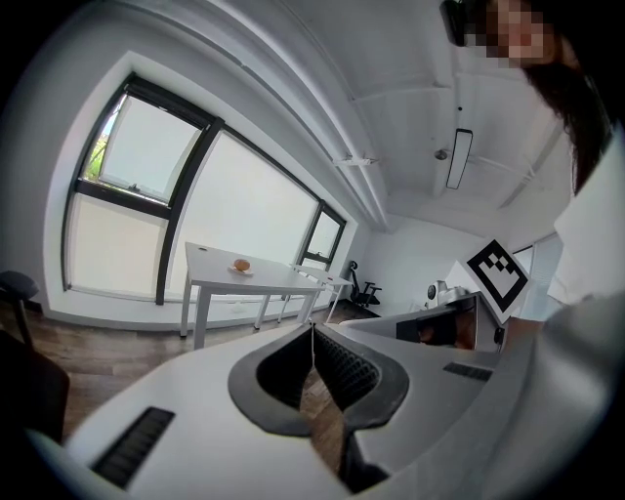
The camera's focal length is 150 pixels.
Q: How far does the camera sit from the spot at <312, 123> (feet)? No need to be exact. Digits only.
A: 3
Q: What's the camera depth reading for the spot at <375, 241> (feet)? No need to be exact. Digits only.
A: 11
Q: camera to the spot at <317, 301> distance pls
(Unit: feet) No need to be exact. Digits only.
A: 9
